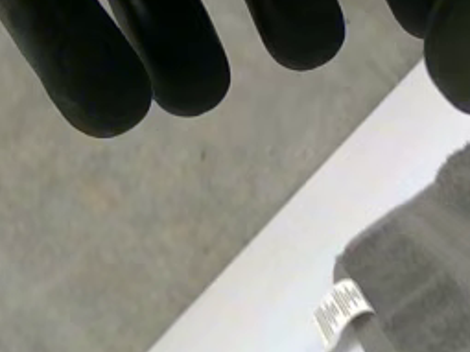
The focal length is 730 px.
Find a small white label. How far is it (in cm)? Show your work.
Position in the image: (345, 301)
Endpoints: (319, 332), (360, 290)
Span in pixels = √((360 - 319)² + (332 - 290)²) = 59 px
Actual span ≈ 4.4 cm
Depth = focal length · actual span / span in pixels = 730 · 4.4 / 59 = 54.4 cm
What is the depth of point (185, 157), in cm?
73.6
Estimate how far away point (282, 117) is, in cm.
76.7
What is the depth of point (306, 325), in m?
0.550
